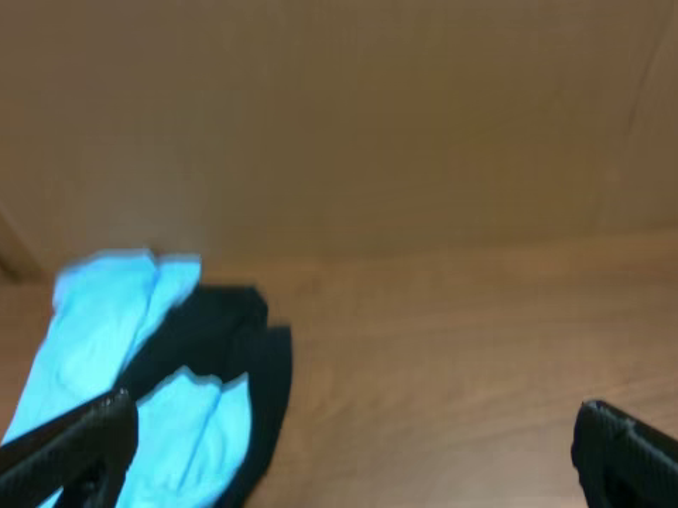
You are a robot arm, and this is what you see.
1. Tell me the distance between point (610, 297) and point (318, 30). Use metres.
I'd say 0.469 m.
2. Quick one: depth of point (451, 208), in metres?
Maybe 0.629 m.
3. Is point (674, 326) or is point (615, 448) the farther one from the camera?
It would be point (674, 326).
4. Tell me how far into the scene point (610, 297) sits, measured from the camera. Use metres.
It's about 0.558 m away.
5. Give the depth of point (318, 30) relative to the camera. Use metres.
About 0.478 m.
